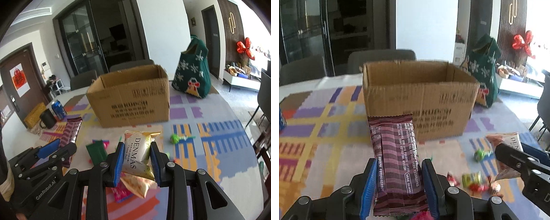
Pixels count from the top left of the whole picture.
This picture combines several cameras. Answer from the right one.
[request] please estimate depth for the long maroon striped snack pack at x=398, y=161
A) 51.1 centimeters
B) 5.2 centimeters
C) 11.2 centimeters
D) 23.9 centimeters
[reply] C) 11.2 centimeters
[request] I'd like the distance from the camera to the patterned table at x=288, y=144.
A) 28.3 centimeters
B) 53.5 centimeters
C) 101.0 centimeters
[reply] A) 28.3 centimeters
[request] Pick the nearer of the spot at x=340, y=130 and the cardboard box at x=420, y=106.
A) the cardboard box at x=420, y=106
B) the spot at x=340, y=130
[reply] A) the cardboard box at x=420, y=106
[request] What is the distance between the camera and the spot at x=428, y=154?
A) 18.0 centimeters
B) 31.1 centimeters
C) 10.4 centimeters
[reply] B) 31.1 centimeters
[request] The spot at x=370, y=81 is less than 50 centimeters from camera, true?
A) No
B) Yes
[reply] B) Yes
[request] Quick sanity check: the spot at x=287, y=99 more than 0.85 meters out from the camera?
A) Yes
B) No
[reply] B) No
